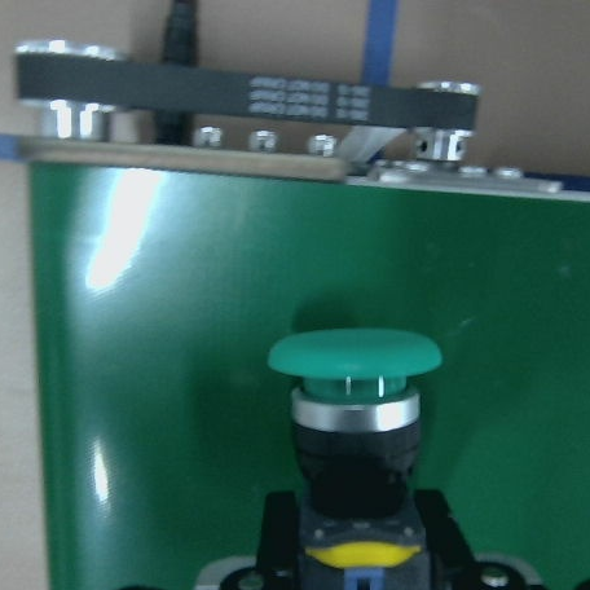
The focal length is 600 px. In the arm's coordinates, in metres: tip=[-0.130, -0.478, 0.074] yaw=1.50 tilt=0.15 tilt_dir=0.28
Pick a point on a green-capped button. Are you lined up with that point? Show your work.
Green-capped button: pixel (349, 362)
Where the gripper would land: (347, 502)
Error right in the picture ≈ -0.003 m
Error up in the picture ≈ 0.051 m
Picture right, in the arm's axes = (cos(yaw), sin(yaw)) = (cos(1.50), sin(1.50)) = (0.071, 0.997)
Picture up, in the arm's axes = (-sin(yaw), cos(yaw)) = (-0.997, 0.071)
Move = error right · picture right + error up · picture up = -0.003 · (0.071, 0.997) + 0.051 · (-0.997, 0.071) = (-0.051, 0.001) m
Goal = tip + move = (-0.130, -0.478) + (-0.051, 0.001) = (-0.181, -0.477) m
Distance to move = √((-0.051)² + 0.001²) = 0.051 m
Lined up (within 0.02 m)? 0.051 ≥ 0.02, so no
